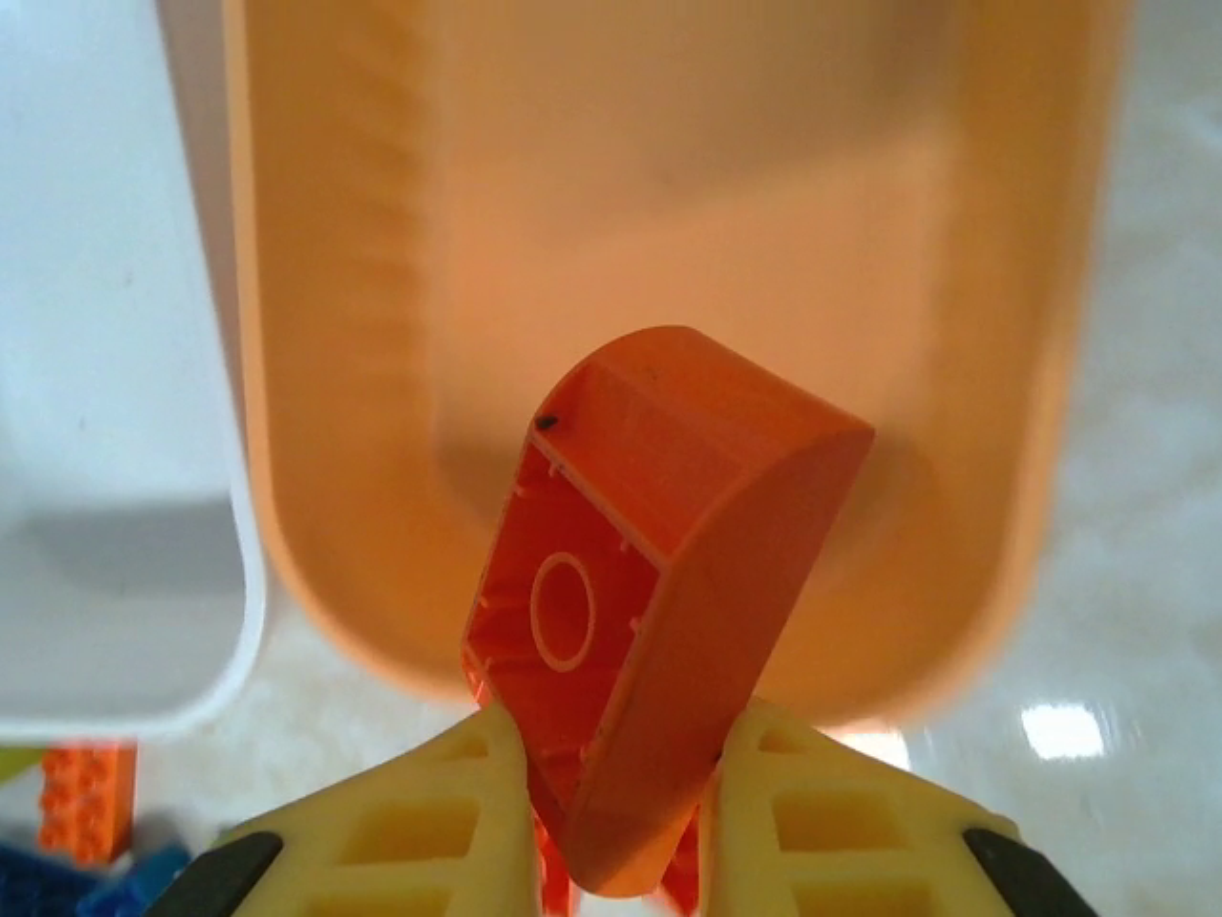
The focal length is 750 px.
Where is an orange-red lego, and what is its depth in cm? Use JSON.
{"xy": [680, 486], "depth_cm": 6.8}
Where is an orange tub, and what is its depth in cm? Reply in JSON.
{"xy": [485, 190], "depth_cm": 20.5}
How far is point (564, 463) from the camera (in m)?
0.078
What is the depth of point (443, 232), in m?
0.207
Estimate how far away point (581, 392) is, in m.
0.082
